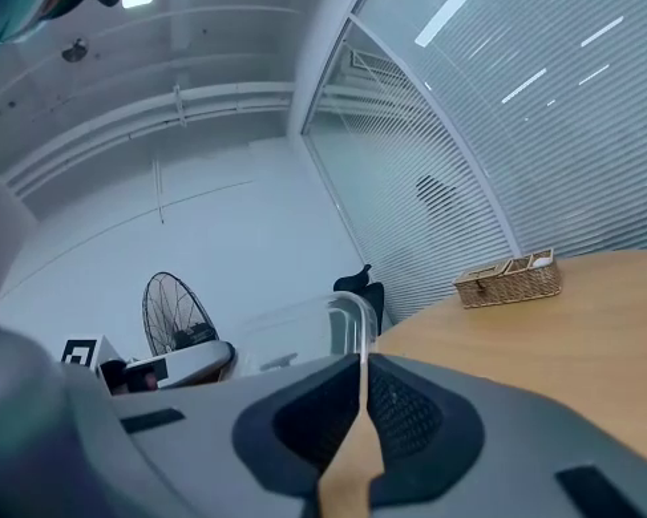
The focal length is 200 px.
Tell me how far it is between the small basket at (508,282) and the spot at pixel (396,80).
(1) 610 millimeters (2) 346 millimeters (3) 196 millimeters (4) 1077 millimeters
4

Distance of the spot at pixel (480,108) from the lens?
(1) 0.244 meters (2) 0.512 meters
2

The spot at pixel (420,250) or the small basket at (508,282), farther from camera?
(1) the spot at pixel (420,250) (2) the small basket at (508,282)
1

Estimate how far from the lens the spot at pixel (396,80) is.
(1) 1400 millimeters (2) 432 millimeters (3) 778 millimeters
3

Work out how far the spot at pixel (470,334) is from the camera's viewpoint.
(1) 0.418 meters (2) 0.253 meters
1

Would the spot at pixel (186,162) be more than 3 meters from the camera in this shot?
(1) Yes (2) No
2

